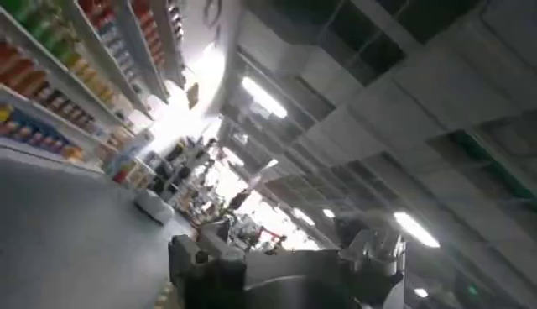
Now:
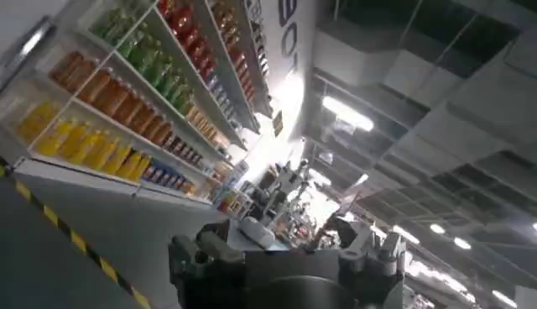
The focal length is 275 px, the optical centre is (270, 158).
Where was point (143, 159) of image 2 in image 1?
[2, 110]
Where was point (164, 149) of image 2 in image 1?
[36, 103]
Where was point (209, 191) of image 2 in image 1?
[101, 158]
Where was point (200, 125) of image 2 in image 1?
[91, 82]
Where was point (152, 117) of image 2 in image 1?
[15, 60]
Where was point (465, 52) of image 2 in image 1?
[368, 62]
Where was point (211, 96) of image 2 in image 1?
[106, 51]
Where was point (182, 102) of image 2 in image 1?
[64, 50]
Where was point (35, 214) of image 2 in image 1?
out of view
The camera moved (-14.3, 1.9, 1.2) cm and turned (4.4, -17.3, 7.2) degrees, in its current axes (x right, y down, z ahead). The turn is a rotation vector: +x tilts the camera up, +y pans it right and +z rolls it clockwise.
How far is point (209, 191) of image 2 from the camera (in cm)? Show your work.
In image 1: (101, 158)
Lens distortion: small
With the camera's turn undone = (101, 158) rotated by (-4.4, 17.3, -7.2) degrees = (202, 192)
Disparity in x = 202 - 209 = -7 px, too small to triangulate
Estimated depth ≈ 441.4 cm
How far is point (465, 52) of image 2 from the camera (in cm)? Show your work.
In image 1: (368, 62)
Lens distortion: small
With the camera's turn undone = (368, 62) rotated by (-4.4, 17.3, -7.2) degrees = (457, 53)
Disparity in x = 457 - 465 = -8 px, too small to triangulate
Estimated depth ≈ 391.5 cm
